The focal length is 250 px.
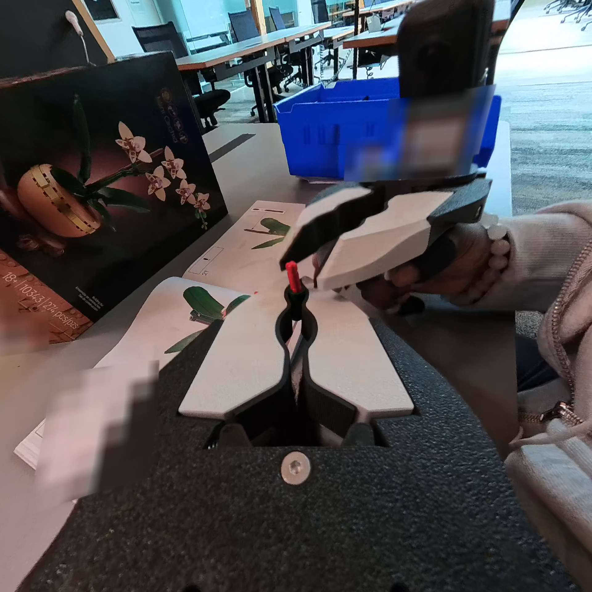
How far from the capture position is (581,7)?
13.273ft

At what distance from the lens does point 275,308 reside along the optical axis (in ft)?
0.331

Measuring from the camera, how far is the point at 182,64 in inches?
74.59

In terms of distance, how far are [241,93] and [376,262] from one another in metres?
5.818

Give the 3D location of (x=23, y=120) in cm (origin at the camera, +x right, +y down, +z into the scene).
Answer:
(-20.7, -13.3, 18.9)

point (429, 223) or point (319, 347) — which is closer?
point (319, 347)

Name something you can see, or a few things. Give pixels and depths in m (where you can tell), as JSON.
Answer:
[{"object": "blue bin", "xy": [336, 134], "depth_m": 0.360}, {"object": "open instruction booklet", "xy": [179, 307], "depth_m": 0.270}, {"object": "red pin", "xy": [292, 280], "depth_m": 0.112}, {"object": "small black connector", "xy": [294, 299]}]

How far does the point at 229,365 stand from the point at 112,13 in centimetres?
599.8

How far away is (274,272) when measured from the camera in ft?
0.963

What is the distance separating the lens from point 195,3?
4.058 meters

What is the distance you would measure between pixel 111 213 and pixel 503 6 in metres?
2.343

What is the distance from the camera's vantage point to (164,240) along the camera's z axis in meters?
0.318

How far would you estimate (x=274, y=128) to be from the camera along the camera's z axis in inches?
27.32

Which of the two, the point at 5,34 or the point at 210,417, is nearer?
the point at 210,417

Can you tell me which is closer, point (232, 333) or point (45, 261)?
point (232, 333)

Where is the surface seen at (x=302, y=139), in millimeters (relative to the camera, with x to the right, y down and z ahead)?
(10, -241, 383)

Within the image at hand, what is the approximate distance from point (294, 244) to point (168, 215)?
0.873 feet

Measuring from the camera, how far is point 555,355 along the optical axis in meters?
0.154
